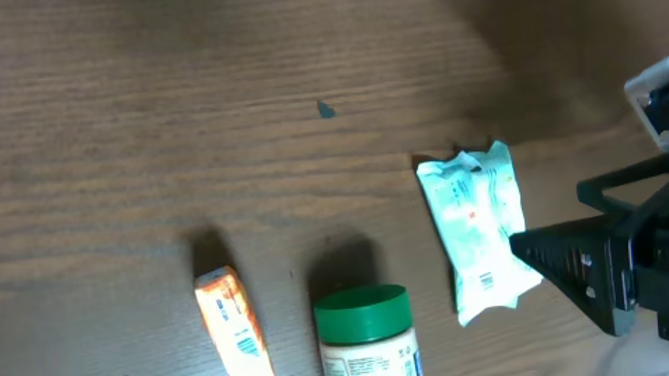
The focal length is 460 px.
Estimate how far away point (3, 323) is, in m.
0.288
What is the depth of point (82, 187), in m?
0.297
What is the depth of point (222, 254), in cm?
32.4
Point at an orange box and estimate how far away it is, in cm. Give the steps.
Location: (230, 319)
Opposite edges: (213, 340), (257, 323)
Span in pixels = sqrt((257 - 213)^2 + (340 - 323)^2) = 47 px
True span: about 2.8 cm
Distance = focal length * true span / span in pixels = 460 * 2.8 / 47 = 27.4 cm
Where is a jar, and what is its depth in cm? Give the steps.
Location: (363, 316)
Opposite edges: (323, 367), (416, 348)
Span in pixels = sqrt((416 - 323)^2 + (367 - 348)^2) = 95 px
True span: about 6.3 cm
Distance = focal length * true span / span in pixels = 460 * 6.3 / 95 = 30.5 cm
